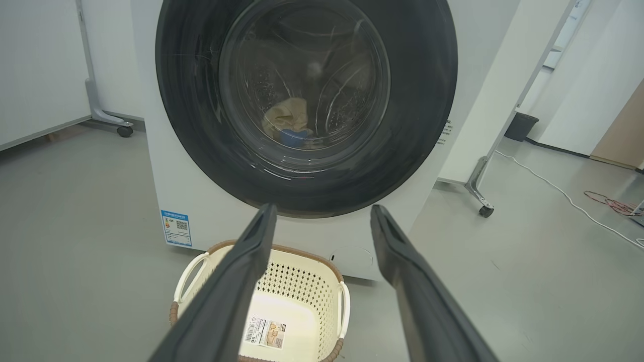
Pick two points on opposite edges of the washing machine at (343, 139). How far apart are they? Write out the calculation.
Actual size ≈ 58.0 cm
Endpoints: (147, 139), (453, 139)
Size in pixels = 453 - 147 = 306 px
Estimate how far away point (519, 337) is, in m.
0.612
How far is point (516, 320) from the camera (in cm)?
65.8
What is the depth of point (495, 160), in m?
1.992
